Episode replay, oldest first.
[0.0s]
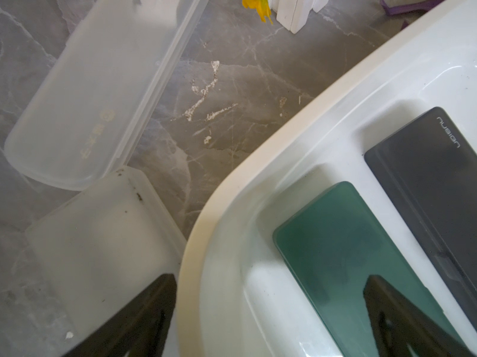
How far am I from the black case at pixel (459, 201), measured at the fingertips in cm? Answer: Distance is 16.1 centimeters.
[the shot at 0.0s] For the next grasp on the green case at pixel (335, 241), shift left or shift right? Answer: That's right.
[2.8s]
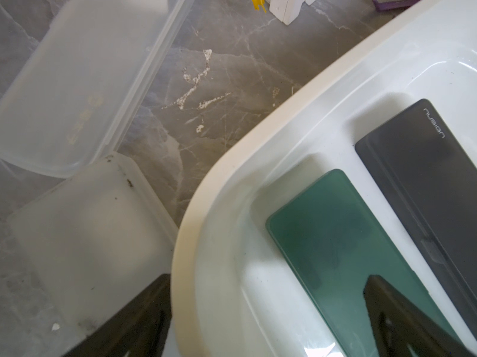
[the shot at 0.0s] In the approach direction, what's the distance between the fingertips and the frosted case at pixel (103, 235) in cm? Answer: Roughly 3.4 centimeters.
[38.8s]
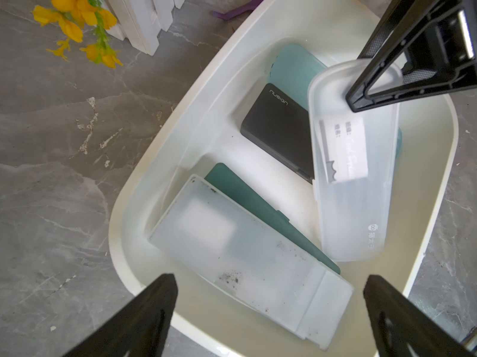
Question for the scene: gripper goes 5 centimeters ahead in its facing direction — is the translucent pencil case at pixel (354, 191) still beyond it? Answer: Yes
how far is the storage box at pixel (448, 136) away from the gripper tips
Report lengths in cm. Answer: I'd put it at 29.4 centimeters.
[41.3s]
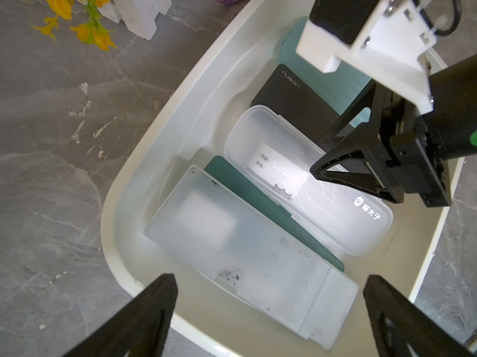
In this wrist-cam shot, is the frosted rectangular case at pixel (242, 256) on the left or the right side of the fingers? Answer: Going by the photo, left.
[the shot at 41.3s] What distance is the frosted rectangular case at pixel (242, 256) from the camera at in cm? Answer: 18.7 centimeters from the camera.
